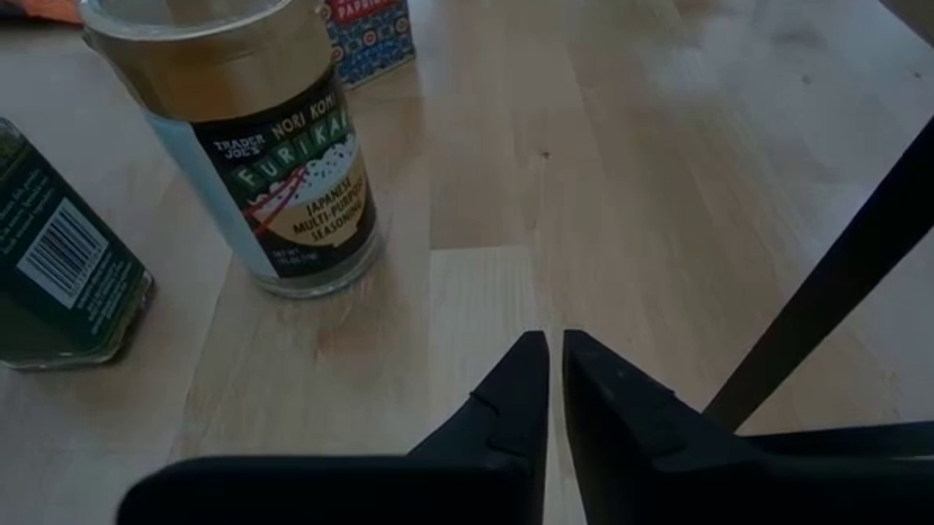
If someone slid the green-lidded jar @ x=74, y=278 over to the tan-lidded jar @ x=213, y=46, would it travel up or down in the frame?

up

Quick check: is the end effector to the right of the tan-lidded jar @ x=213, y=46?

yep

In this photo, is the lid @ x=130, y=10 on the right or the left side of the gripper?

left

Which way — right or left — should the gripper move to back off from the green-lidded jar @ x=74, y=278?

right

